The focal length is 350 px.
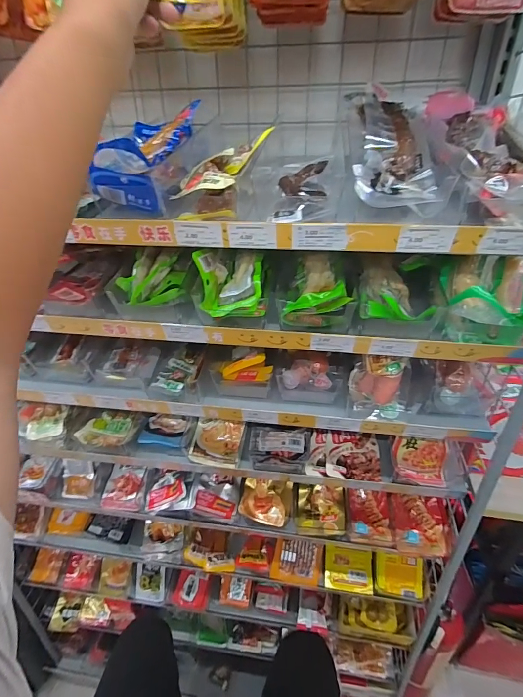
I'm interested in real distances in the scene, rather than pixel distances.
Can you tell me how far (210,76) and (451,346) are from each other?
574 mm

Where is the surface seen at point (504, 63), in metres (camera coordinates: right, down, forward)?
(0.345, -0.405, 0.503)

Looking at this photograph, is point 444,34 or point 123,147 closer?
point 123,147

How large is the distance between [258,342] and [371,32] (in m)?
0.512

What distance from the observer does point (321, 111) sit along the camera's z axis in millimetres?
596

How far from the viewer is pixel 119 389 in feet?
1.773

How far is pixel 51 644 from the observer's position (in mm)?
1035

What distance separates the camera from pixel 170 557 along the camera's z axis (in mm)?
757

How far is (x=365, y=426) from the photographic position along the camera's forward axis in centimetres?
48.8

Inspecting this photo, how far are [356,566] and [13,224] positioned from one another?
795 mm

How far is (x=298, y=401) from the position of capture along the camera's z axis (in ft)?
1.700

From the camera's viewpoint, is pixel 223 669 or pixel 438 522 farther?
pixel 223 669

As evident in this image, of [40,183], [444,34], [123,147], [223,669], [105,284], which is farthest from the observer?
[223,669]

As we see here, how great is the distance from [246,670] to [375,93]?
4.488ft

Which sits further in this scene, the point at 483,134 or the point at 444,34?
the point at 444,34

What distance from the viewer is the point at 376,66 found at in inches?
22.04

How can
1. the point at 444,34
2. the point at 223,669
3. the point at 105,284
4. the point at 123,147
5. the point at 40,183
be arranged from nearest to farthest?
the point at 40,183, the point at 123,147, the point at 105,284, the point at 444,34, the point at 223,669

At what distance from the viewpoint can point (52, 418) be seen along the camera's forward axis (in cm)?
60.4

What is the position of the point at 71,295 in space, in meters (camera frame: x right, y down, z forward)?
(-0.232, -0.064, 0.433)

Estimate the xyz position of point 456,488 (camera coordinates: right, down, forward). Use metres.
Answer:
(0.301, 0.216, 0.549)

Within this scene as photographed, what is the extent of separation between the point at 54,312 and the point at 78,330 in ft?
0.143

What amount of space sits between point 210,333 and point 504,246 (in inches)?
13.07

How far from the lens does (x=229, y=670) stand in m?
0.998
